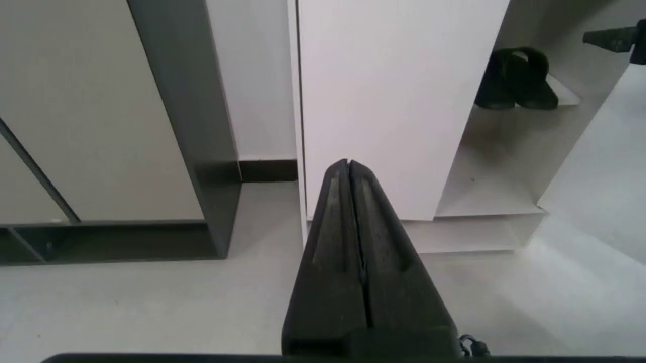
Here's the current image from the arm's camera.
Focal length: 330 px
Please give distance of the floor at (151, 301) from pixel (570, 259). Answer in a sentence.
As the crow flies, the floor at (151, 301) to pixel (570, 259) is 882 mm.
Kindly provide the distance between pixel (225, 68) and pixel (258, 333). Answer in a sentence.
Between pixel (225, 68) and pixel (258, 333), the distance is 532 mm.
How far from the camera would you say the floor at (151, 301) is? Answer in a sentence.
The distance from the camera to the floor at (151, 301) comes out to 644 mm.
From this vantage point, how far off is pixel (625, 116)? Answer in a sentence.
The distance from the camera to pixel (625, 116) comes out to 464 mm.
dist pixel (625, 116) to pixel (394, 96)? Answer in a sentence.
Pixel (394, 96) lies at a distance from pixel (625, 116) of about 332 mm.
From the camera, how far is pixel (397, 66)? Answer in a sentence.
The distance from the camera to pixel (397, 66) is 428 mm.
